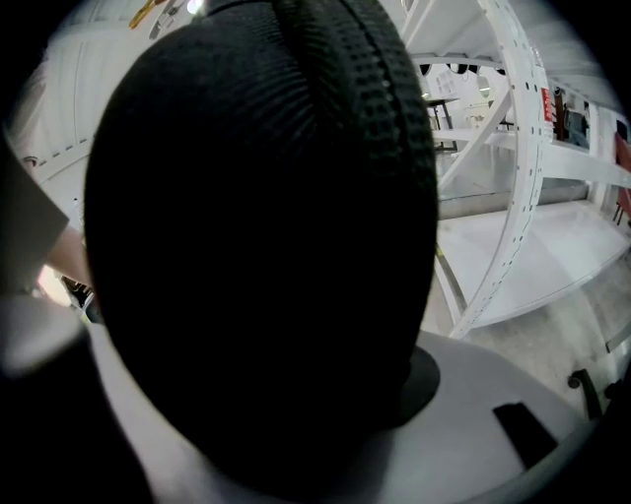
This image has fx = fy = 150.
how far away is pixel <445, 200> from the camera in this shot
Give it in m.
0.659 meters
I'm checking: pixel <442, 206> further than 0.3 meters from the camera?
yep
Find the distance between pixel <450, 209> and the camera. Give it in m.
0.662 meters
is the camera less than 0.3 meters away from pixel <441, 280>
nope
Distance of pixel <441, 280> relative to pixel <445, 200>, in m?
0.460 meters
